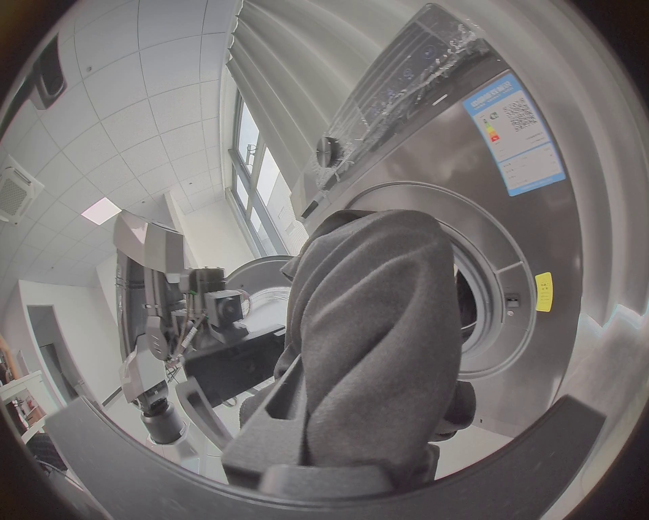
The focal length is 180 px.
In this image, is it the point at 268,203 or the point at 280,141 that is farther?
the point at 268,203

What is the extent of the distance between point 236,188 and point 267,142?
2.845 metres

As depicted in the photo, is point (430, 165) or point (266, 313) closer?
point (430, 165)

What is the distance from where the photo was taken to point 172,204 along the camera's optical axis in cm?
245.3

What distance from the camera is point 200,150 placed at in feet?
6.990

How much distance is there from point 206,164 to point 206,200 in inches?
48.81

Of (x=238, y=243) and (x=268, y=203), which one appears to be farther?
(x=238, y=243)

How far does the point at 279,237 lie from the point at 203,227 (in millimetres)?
2230

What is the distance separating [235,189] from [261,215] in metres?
1.630

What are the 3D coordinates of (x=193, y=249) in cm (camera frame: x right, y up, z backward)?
(-251.7, 19.4, -290.5)

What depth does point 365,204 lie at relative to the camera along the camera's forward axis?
1.024 ft

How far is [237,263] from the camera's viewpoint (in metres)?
3.742

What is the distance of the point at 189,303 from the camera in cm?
18.4

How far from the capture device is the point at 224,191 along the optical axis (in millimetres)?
3681

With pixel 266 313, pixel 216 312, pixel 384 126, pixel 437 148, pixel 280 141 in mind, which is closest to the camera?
pixel 216 312

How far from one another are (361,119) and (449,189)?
0.161m

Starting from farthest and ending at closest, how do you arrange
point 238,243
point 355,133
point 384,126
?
point 238,243 → point 355,133 → point 384,126

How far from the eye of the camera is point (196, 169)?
8.037 feet

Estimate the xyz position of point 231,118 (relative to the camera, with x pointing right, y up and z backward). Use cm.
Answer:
(-135.5, 203.9, -193.3)

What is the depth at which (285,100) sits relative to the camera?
0.825 metres

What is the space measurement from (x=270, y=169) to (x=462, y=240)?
2.245m

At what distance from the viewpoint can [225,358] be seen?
12.3 cm

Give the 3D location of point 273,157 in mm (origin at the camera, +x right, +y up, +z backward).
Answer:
(-390, 787, -1214)
